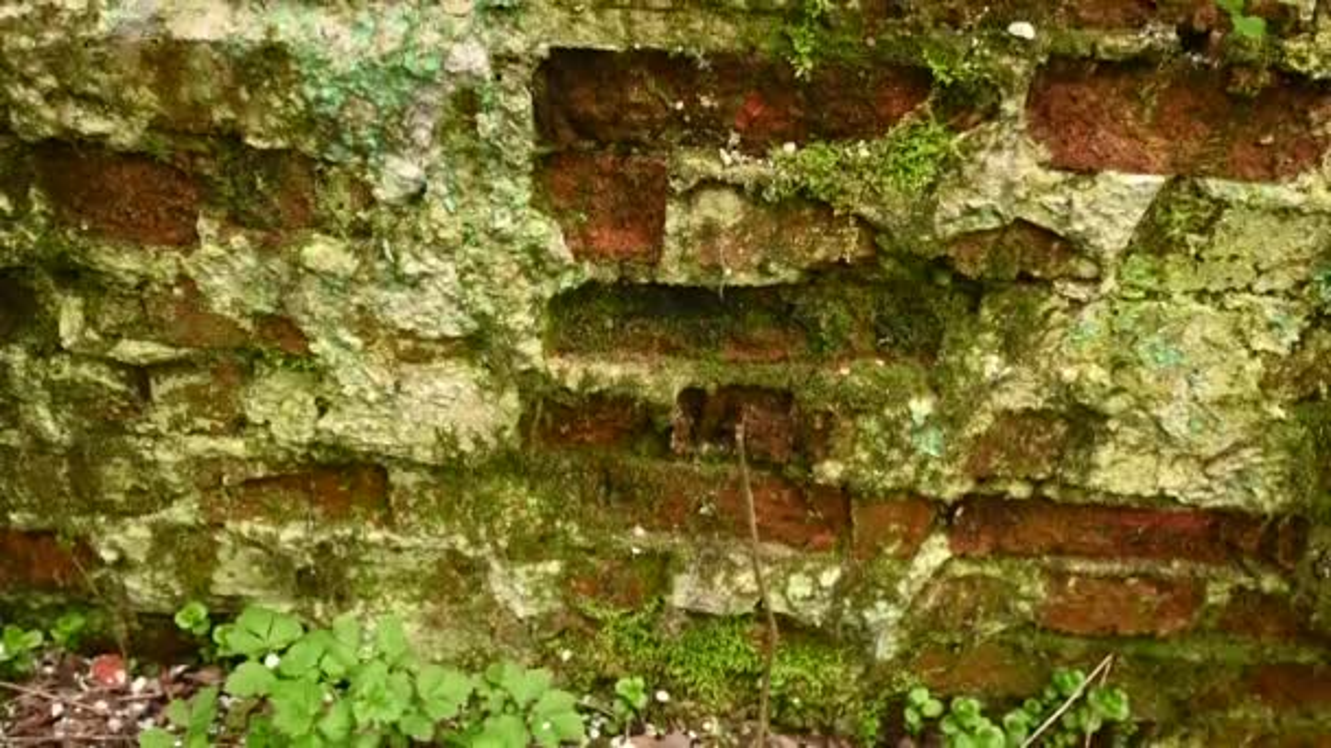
Input: How far away from the viewer does the damp stained brick @ [762, 318] sit, in cm?
Output: 120.5 cm
Input: What length does the red brick @ [716, 99] have, in cm?
Output: 22.1 cm
